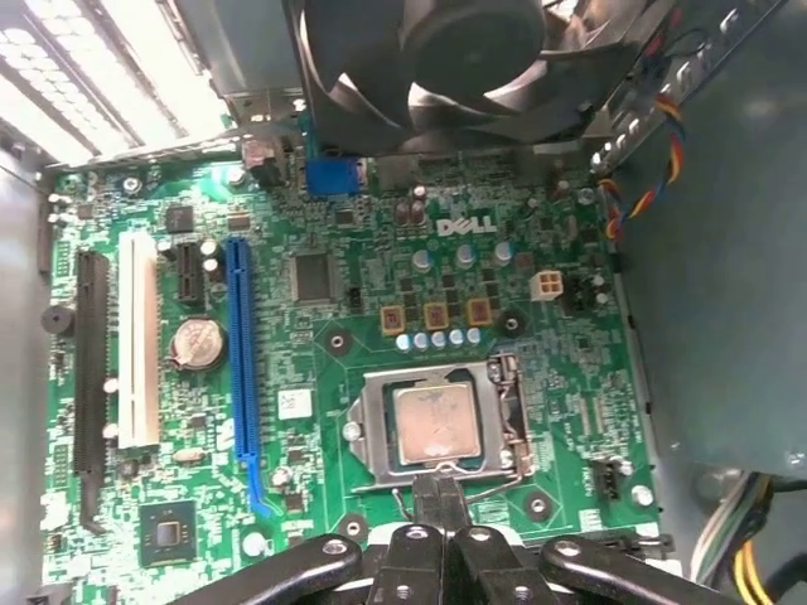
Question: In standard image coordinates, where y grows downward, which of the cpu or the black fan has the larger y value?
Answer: The cpu

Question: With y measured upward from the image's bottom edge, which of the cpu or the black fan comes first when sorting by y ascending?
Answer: The cpu

